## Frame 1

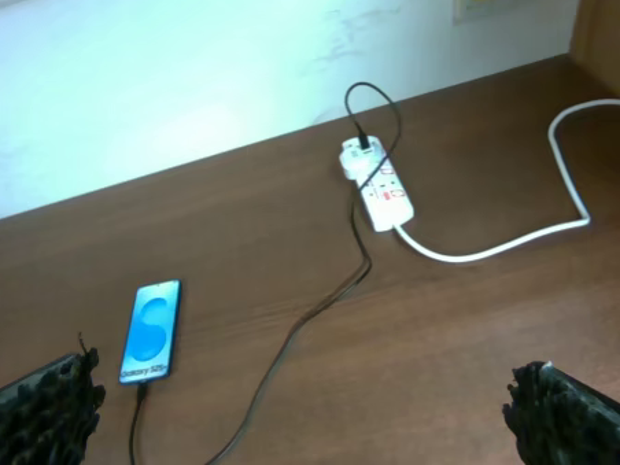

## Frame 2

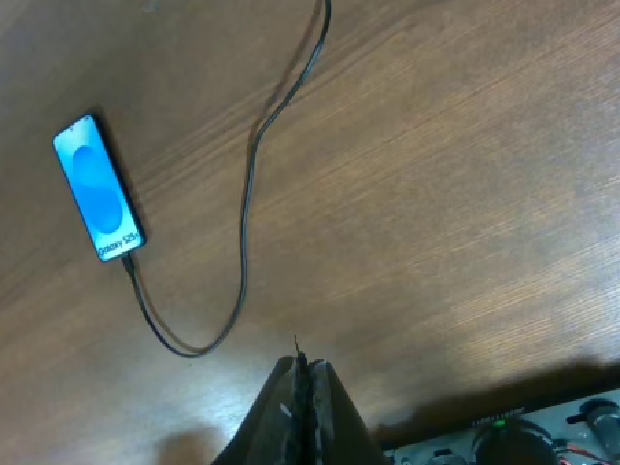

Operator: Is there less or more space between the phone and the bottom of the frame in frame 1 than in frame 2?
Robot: less
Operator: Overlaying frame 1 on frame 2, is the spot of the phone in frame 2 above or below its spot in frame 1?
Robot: above
